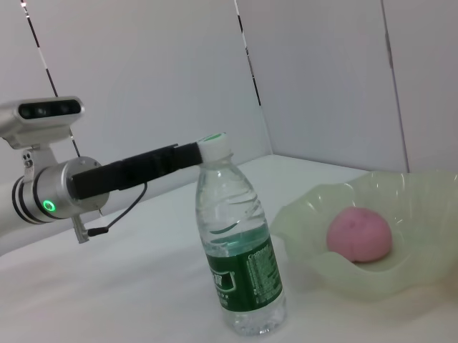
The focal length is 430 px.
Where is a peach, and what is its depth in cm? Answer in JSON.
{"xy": [358, 234], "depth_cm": 44.2}
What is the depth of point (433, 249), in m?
0.367
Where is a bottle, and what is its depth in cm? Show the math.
Pixel: (242, 257)
Opposite edges: (205, 253), (270, 237)
Apparent size = sqrt((270 - 205)^2 + (253 - 237)^2) = 67 px
Physical size: about 5.7 cm
Distance from the camera = focal length * physical size / apparent size = 430 * 5.7 / 67 = 36.6 cm
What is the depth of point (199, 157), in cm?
35.2
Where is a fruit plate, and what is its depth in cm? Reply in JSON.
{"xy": [308, 229], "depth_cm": 49.8}
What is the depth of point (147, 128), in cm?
90.0
